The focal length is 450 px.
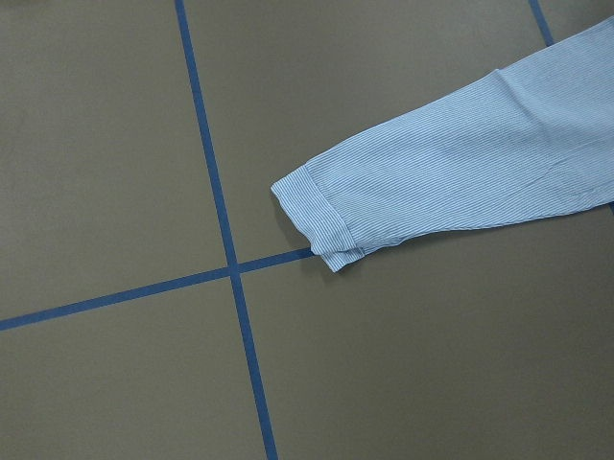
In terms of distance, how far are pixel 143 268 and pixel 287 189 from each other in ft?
0.553

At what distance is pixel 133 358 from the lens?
0.438 metres

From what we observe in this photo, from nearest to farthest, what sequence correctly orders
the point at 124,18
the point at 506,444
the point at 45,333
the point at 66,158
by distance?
the point at 506,444 → the point at 45,333 → the point at 66,158 → the point at 124,18

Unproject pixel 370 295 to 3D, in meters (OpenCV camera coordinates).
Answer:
(0.063, 0.063, 0.448)

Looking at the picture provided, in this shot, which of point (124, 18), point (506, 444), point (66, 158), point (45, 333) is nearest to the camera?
point (506, 444)

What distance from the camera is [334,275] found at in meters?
0.453

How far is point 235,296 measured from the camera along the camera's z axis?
0.450 meters

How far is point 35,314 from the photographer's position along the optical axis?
0.449 meters

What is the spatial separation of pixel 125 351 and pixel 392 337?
10.39 inches

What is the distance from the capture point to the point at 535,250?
454 millimetres

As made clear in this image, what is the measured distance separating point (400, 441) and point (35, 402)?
0.353 meters

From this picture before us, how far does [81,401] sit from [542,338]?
0.453 metres

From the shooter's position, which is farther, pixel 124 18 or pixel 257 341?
pixel 124 18

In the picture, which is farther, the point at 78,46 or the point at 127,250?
the point at 78,46

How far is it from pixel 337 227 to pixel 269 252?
75 millimetres

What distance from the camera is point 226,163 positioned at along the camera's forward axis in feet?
1.575

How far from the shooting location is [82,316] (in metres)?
0.448

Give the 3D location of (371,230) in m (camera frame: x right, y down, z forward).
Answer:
(0.064, -0.002, 0.447)

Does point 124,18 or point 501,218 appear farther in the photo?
point 124,18

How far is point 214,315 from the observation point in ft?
1.463

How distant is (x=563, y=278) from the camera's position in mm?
448

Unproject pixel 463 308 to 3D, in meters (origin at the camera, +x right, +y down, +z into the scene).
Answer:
(0.155, 0.075, 0.443)

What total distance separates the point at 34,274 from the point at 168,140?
0.196 meters
